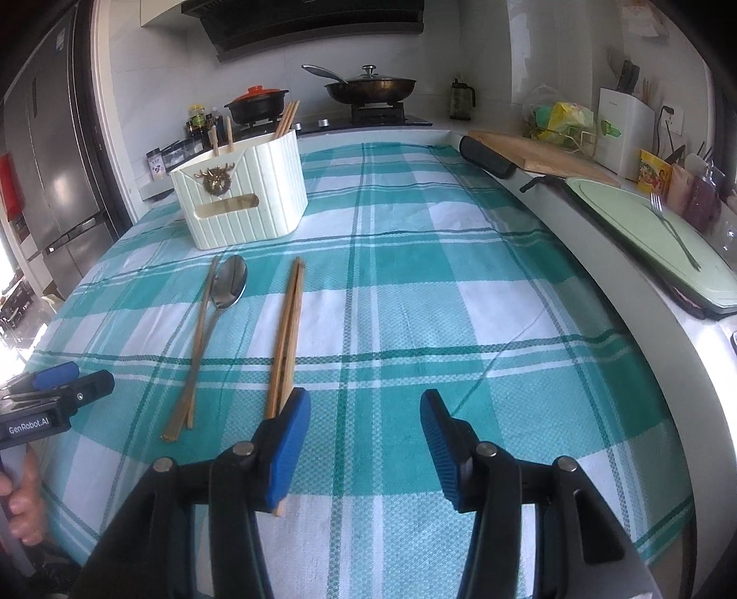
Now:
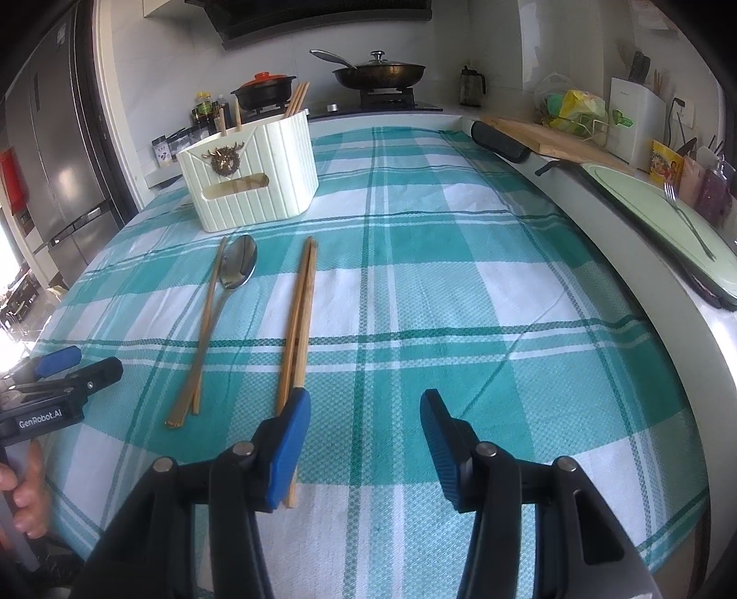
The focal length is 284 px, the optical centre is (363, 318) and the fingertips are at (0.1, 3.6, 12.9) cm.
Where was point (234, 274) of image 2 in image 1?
[224, 294]
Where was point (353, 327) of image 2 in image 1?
[337, 347]
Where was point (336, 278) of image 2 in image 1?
[322, 299]
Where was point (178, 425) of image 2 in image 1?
[173, 438]
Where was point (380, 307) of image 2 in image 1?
[363, 328]
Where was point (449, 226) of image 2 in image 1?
[433, 245]
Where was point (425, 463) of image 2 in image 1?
[402, 476]
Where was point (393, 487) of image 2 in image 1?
[372, 498]
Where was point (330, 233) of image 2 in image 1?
[317, 253]
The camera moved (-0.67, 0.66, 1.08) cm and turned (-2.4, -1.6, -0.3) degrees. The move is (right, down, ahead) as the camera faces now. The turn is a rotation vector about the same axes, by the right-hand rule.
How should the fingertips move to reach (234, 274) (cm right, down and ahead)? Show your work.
Same point in image 1: (224, 294)
Lens distortion: small
Without the rotation = (224, 294) rotated by (2.4, 1.6, 0.3) degrees = (233, 282)
Disparity in y = 282 - 274 = 8 px, too small to triangulate
Estimated depth: about 24.2 cm
Right of the camera: about -12.1 cm
Down from the camera: about -4.1 cm
Offset = (right, down, depth) - fingertips = (-12.1, -4.1, 24.2) - (0.1, 3.6, 12.9) = (-12.2, -7.7, 11.3) cm
Is that point where the fingertips would close? no
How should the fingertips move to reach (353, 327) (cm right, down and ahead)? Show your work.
Same point in image 1: (337, 347)
Lens distortion: small
Without the rotation = (337, 347) rotated by (2.4, 1.6, 0.3) degrees = (345, 335)
Disparity in x = 345 - 353 = -8 px, too small to triangulate
Estimated depth: about 19.8 cm
Right of the camera = (x - centre x) * depth / focal length = (353 - 363) * 19.8 / 284 = -0.7 cm
Down from the camera = (y - centre y) * depth / focal length = (327 - 318) * 19.8 / 284 = 0.6 cm
Offset = (right, down, depth) - fingertips = (-0.7, 0.6, 19.8) - (0.1, 3.6, 12.9) = (-0.8, -3.0, 6.9) cm
Is that point where the fingertips would close? no
